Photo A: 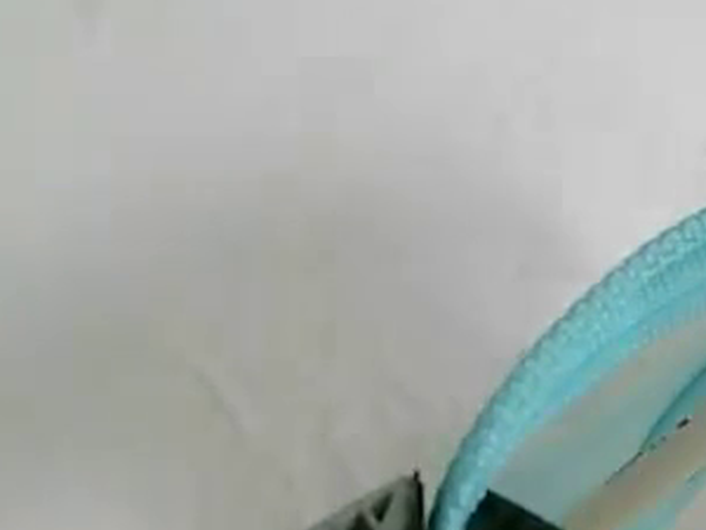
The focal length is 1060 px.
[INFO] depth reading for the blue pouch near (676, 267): 15.6 centimetres
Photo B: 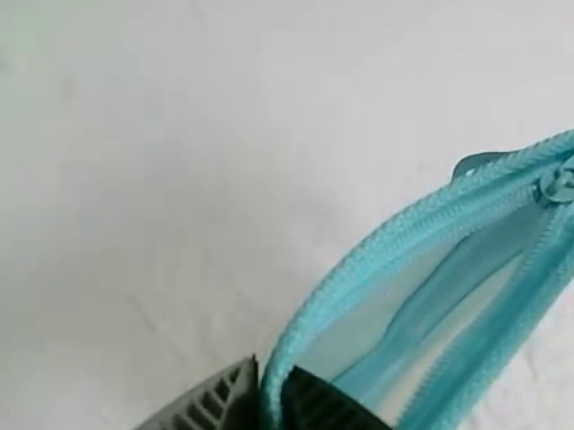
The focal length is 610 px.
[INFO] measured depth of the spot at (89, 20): 43.7 centimetres
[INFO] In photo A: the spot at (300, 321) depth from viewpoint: 36.2 centimetres
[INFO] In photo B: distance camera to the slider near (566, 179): 16.6 centimetres
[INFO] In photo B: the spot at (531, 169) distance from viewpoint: 16.1 centimetres
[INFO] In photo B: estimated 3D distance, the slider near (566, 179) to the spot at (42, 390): 28.0 centimetres
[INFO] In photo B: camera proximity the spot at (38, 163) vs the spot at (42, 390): the spot at (42, 390)
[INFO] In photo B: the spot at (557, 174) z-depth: 16.4 centimetres
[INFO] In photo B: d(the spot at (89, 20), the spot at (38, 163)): 11.6 centimetres
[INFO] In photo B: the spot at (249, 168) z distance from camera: 38.5 centimetres
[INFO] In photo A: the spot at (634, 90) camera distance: 38.6 centimetres
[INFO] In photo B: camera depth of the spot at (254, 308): 34.4 centimetres
